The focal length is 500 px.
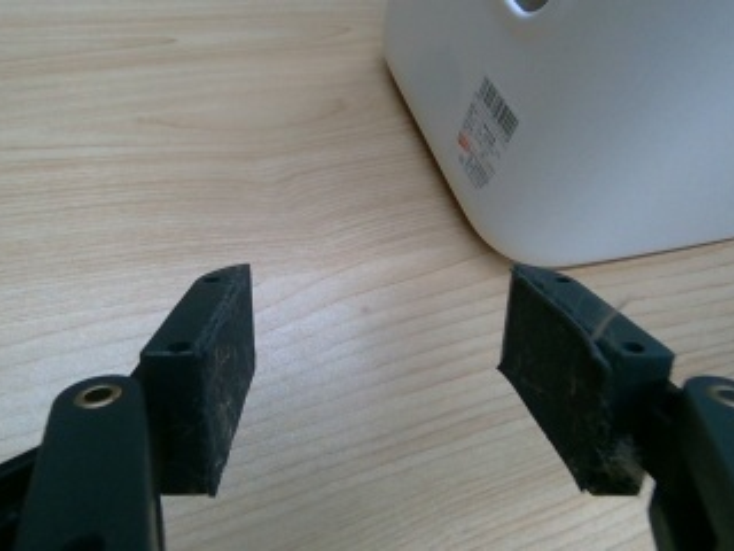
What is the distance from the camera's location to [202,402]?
0.07 m

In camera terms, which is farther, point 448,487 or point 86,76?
point 86,76

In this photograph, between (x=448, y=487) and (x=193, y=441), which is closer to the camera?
(x=193, y=441)

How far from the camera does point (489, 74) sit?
174 millimetres

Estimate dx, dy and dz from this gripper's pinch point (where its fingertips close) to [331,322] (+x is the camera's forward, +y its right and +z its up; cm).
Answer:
(7.0, -1.5, -1.0)

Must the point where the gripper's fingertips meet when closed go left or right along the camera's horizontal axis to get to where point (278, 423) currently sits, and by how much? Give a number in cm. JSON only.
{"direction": "left", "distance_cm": 3.0}

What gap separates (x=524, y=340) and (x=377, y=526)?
8.8 cm

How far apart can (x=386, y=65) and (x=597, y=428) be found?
241mm

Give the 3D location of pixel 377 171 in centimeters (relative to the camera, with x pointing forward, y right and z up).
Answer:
(22.9, 0.4, 4.8)

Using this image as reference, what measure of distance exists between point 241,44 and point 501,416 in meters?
0.22

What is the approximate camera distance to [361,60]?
27.0 centimetres

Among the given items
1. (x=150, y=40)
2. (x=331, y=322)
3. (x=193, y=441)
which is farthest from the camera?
(x=150, y=40)

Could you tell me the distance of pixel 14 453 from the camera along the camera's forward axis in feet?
0.46

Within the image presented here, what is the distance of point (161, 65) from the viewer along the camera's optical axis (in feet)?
0.78

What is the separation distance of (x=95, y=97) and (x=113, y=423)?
8.17 inches

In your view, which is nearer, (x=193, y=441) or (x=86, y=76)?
(x=193, y=441)

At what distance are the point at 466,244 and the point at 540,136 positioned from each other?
0.215 feet

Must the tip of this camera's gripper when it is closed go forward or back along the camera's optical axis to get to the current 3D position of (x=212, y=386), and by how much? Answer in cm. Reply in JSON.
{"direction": "back", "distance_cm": 4.0}

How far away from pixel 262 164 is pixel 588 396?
17.4 cm

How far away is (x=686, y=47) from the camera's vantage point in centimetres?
12.3

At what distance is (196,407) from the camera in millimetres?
70

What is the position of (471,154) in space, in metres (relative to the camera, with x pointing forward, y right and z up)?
(0.196, 0.040, 0.046)

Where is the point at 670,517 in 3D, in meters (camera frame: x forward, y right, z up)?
(0.067, 0.039, -0.031)

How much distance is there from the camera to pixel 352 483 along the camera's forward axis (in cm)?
15.6

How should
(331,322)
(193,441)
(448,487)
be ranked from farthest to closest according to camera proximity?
1. (331,322)
2. (448,487)
3. (193,441)

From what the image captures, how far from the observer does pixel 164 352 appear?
0.224 feet

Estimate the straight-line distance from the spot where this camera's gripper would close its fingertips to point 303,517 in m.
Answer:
0.08
